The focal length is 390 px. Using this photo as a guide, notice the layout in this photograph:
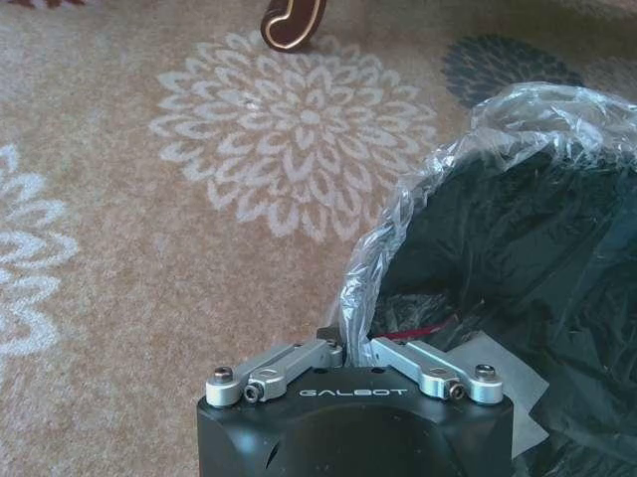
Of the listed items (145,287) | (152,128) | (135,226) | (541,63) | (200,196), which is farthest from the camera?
(541,63)

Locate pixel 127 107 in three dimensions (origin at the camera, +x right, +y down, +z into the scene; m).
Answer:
(-0.264, -0.188, 0.534)

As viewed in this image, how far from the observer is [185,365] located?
0.392 metres

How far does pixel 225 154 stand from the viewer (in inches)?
20.95

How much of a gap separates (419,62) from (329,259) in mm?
480

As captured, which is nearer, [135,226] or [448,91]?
[135,226]

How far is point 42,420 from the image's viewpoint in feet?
1.123

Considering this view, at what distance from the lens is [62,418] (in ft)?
1.136

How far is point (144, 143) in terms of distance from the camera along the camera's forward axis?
51.1 centimetres

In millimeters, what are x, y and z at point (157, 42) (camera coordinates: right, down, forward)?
(-255, -318, 610)

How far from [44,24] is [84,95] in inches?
6.26

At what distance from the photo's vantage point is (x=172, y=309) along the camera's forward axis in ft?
1.363

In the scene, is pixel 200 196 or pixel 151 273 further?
pixel 200 196

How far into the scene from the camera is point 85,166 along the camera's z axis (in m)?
0.475

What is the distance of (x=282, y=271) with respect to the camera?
0.466m

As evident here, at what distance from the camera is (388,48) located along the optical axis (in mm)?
742

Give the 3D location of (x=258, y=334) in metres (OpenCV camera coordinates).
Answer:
(-0.067, 0.097, 0.424)

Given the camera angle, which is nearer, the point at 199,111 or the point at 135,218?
the point at 135,218

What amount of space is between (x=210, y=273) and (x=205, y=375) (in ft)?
0.366

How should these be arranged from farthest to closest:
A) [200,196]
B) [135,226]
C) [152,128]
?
[152,128] → [200,196] → [135,226]

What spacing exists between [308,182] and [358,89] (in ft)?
0.750

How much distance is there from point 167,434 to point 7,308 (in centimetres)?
20.1

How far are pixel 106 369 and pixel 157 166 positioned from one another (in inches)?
9.95
